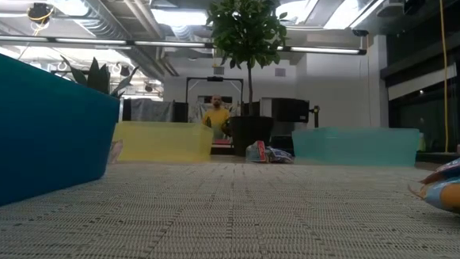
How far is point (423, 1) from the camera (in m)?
0.457
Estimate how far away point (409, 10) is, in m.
0.476
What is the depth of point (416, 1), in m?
0.479
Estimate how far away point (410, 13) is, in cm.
48.6
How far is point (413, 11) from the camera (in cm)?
47.8
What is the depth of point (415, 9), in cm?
47.0
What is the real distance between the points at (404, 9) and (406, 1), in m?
0.015
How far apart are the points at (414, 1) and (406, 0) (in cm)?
1.4
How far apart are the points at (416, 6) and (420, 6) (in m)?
0.005
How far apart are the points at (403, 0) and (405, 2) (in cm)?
0.8
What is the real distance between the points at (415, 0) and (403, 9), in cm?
2.3
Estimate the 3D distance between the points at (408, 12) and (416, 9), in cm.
1.4
